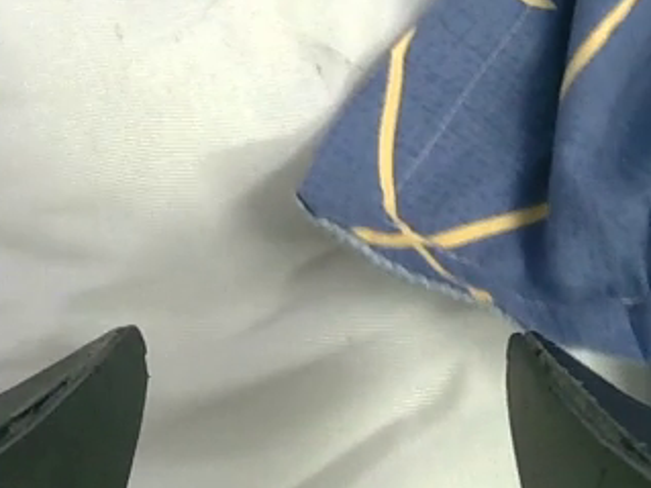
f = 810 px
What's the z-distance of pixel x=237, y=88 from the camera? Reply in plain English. 7.2 in from the camera.
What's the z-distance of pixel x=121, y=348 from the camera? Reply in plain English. 5.3 in from the camera.
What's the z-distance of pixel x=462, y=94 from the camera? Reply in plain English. 7.7 in from the camera.
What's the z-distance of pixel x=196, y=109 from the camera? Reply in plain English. 7.1 in from the camera.
